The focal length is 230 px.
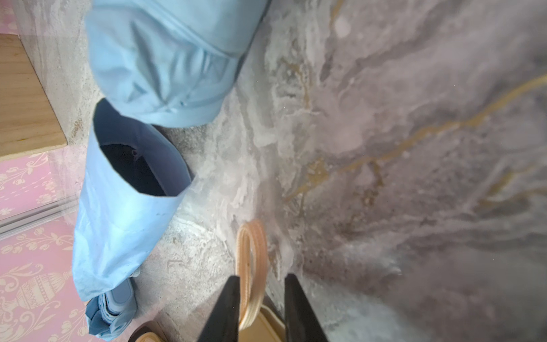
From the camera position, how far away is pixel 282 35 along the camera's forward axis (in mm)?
75

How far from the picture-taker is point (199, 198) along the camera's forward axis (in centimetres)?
14.0

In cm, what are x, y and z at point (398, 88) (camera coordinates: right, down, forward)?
(3.3, -2.1, 6.2)

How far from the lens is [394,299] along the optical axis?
0.269ft

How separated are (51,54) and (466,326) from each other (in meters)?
0.41

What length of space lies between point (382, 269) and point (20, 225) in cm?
99.8

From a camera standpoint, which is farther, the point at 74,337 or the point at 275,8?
the point at 74,337

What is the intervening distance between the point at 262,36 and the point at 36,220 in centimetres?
97.6

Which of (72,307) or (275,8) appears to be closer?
(275,8)

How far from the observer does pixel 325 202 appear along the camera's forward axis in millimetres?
86

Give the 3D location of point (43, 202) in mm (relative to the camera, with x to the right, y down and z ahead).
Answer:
(-739, 94, 680)

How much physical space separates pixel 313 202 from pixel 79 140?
0.35 m

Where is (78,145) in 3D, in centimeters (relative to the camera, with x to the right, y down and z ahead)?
(-27.2, -3.3, 29.5)

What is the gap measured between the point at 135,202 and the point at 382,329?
122 millimetres

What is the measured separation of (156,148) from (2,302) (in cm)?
83.2

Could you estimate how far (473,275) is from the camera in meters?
0.07

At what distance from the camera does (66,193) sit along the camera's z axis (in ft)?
1.64

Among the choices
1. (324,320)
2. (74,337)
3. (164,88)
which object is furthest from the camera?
(74,337)

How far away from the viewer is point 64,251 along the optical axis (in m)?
0.69

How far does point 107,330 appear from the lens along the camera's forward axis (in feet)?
1.12

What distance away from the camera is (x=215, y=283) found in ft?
0.53

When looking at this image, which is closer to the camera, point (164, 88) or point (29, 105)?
point (164, 88)

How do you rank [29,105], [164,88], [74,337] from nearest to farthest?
[164,88] < [29,105] < [74,337]
